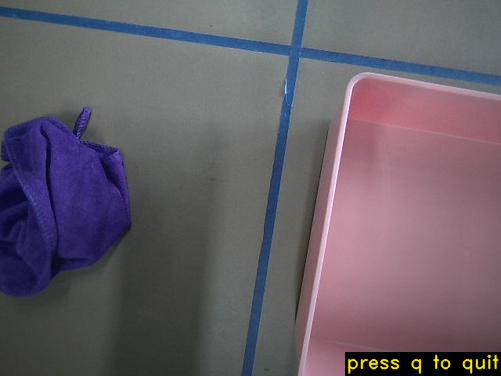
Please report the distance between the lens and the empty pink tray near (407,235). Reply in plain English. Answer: Looks like 35.0 centimeters.
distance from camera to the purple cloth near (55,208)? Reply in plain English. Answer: The depth is 31.3 centimeters.
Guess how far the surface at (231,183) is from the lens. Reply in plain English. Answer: Around 36.1 centimeters.
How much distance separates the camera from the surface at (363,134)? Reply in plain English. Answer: It's about 35.1 centimeters away.
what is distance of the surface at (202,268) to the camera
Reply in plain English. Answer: Approximately 36.2 centimeters.
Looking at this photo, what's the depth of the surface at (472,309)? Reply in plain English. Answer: Approximately 34.9 centimeters.
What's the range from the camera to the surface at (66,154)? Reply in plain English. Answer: The surface at (66,154) sits about 31.5 centimeters away.
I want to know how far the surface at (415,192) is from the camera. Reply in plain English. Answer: I'd say 35.0 centimeters.
